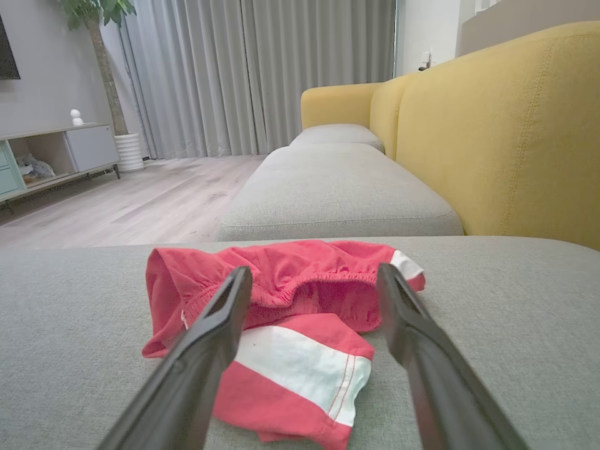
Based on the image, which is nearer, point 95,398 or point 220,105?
point 95,398

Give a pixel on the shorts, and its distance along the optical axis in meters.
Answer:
(309, 287), 0.258 meters

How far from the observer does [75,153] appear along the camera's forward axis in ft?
8.052

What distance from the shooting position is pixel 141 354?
25.7 centimetres

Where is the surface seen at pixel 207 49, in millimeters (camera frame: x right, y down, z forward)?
(-1007, -1908, 3509)

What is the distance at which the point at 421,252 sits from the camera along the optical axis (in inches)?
16.21

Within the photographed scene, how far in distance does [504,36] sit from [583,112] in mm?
900

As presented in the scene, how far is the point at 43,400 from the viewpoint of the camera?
0.221 metres

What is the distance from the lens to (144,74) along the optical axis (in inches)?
144.10

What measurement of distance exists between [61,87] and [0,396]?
343.0 cm

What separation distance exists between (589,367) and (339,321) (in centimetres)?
19.8

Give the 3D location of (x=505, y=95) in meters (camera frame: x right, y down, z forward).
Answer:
(0.380, -0.240, 0.569)

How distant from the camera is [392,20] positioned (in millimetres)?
3241

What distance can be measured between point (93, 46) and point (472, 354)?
3797 millimetres

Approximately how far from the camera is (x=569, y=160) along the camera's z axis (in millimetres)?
511

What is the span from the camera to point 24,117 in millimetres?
2436

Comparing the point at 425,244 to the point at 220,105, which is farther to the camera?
the point at 220,105

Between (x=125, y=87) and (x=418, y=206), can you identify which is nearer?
(x=418, y=206)
